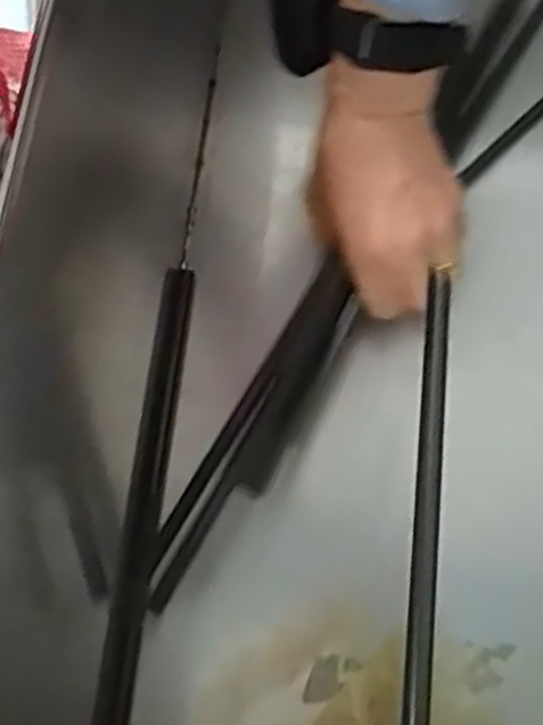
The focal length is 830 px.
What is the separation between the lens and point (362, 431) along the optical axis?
1.759 feet

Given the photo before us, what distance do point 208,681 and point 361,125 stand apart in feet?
0.974

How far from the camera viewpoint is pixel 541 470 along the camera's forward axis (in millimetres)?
520

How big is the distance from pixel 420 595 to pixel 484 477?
0.907ft

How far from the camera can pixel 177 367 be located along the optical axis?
1.574 ft

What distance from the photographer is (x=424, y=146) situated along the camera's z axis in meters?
0.409

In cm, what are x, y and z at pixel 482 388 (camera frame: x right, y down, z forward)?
(13.7, 1.6, 52.7)

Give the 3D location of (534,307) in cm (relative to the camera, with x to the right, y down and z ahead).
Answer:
(16.7, -3.5, 50.5)

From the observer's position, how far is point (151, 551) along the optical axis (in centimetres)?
45.4

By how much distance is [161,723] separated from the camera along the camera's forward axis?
1.485 feet

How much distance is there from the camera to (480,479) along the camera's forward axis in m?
0.530

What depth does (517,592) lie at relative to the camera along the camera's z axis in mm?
515

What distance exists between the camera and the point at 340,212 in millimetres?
413

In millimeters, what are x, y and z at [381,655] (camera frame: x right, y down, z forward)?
(59, 148, 438)
